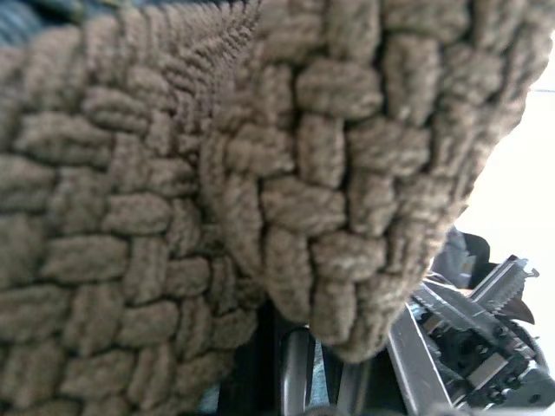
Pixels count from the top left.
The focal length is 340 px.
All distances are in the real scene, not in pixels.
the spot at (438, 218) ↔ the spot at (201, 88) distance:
5.2 centimetres
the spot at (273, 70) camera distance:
6.1 centimetres
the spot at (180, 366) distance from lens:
6.2 centimetres
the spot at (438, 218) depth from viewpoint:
6.2 centimetres
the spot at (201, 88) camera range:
6.9 centimetres
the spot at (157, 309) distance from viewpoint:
6.0 centimetres
